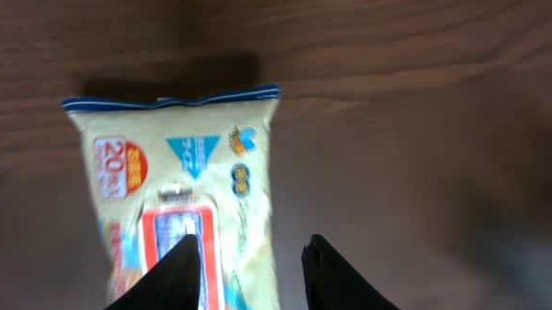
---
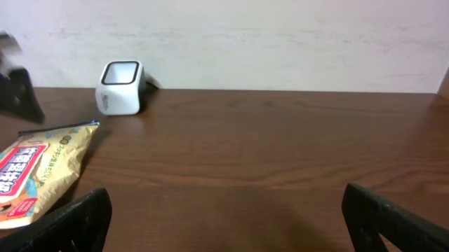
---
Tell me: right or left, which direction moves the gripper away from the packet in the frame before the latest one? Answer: right
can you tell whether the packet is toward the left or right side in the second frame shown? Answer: left
